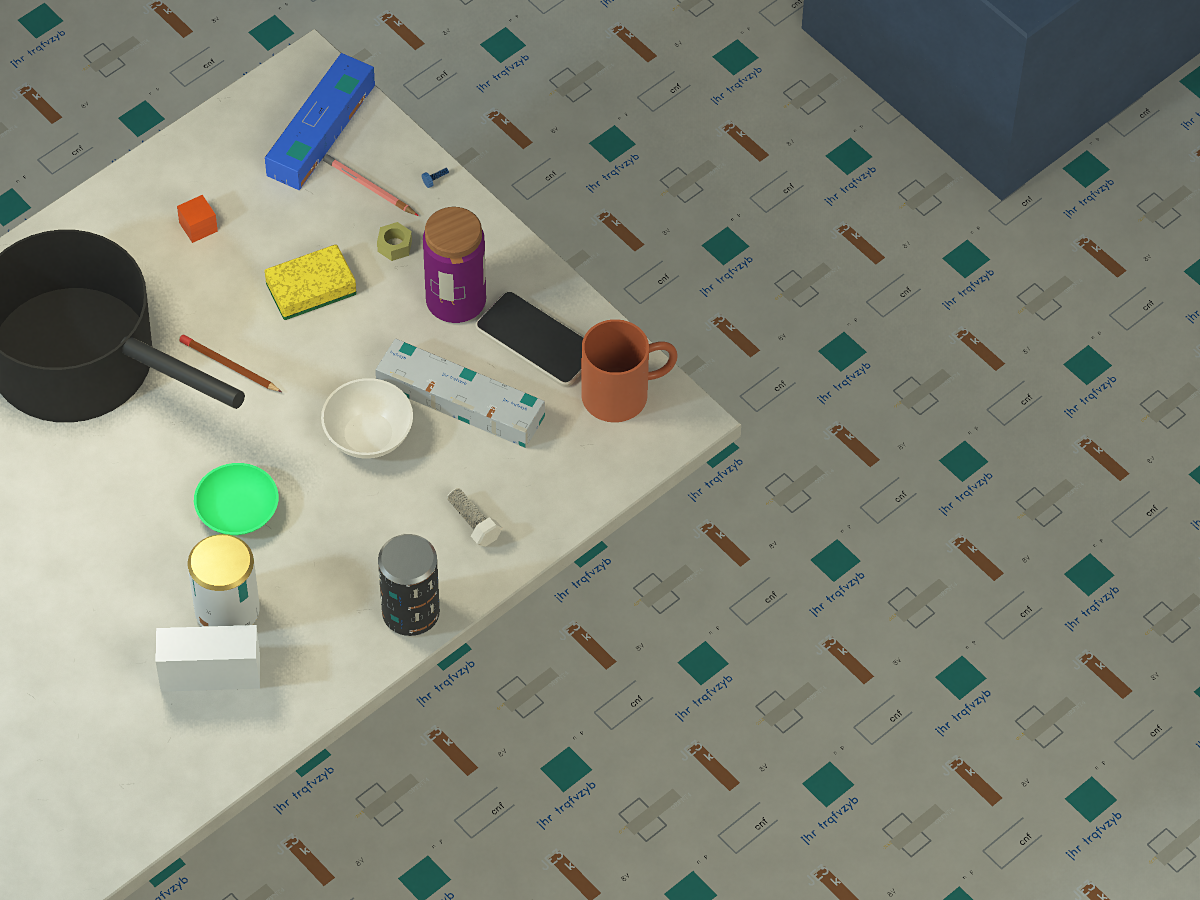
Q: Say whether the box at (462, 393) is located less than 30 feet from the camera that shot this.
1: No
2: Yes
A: 2
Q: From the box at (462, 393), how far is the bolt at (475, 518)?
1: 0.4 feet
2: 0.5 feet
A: 2
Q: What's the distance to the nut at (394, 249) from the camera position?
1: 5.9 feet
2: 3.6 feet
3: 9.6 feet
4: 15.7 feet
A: 4
